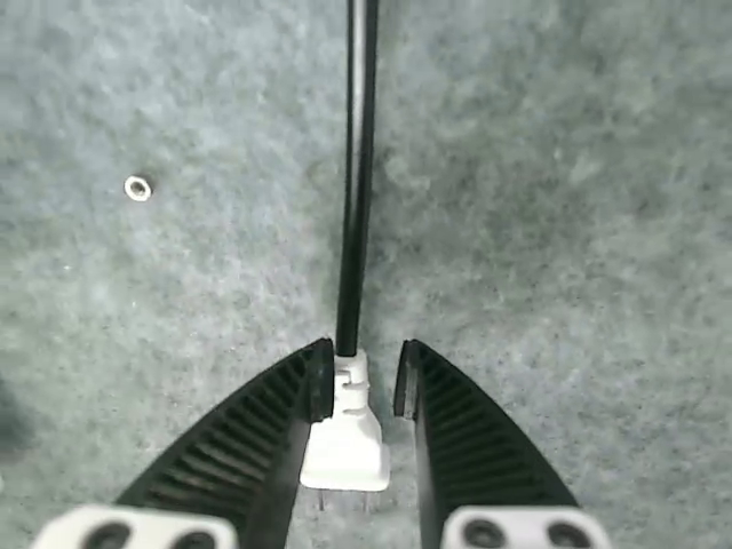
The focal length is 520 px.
Input: Give me the range from the camera to pixel (428, 122). Reply in plain English.
Output: Approximately 11 centimetres.
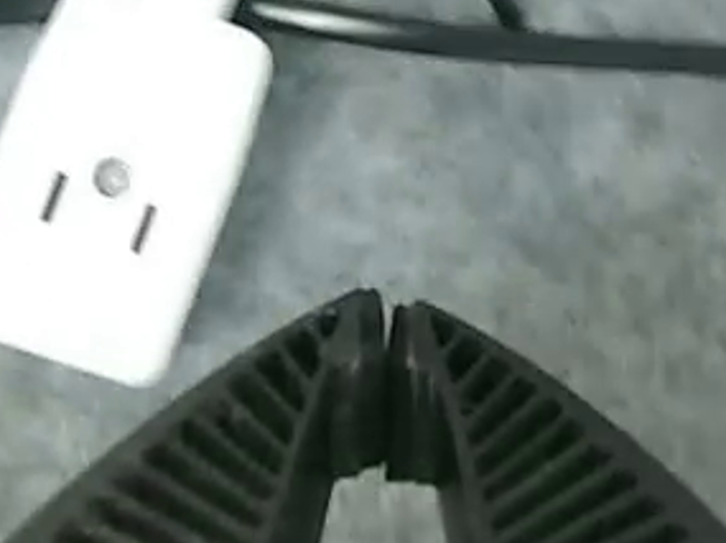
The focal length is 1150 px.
Input: Give me the range from the camera to pixel (541, 511). Reply in plain English.
Output: Approximately 10 centimetres.
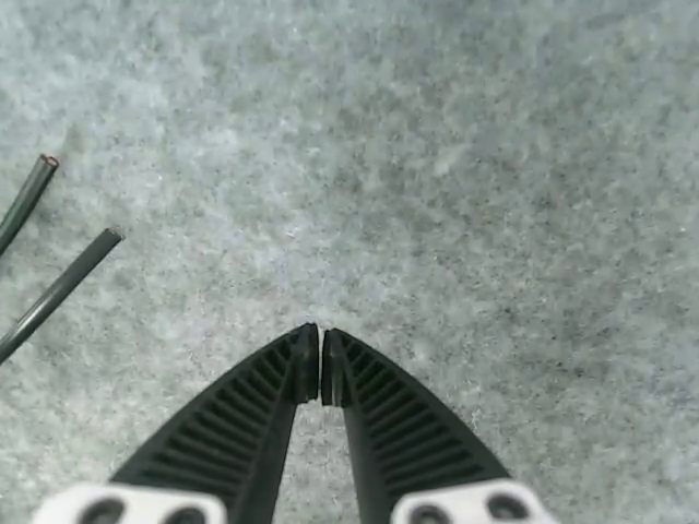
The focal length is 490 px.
Input: Give me the range from the camera to pixel (306, 272). Reply in plain English.
Output: Approximately 15 centimetres.
